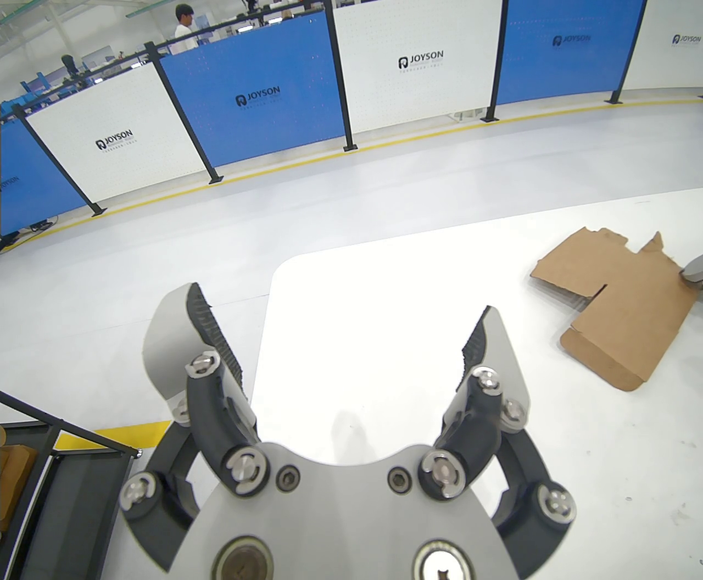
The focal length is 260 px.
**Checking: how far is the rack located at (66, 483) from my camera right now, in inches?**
31.5 in.

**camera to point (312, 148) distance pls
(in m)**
2.603 m.

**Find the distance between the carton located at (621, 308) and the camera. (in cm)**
24.6 cm.

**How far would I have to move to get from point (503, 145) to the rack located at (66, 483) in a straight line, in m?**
3.140 m.

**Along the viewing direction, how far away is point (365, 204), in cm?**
177.7 cm.

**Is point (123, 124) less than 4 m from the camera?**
Yes.

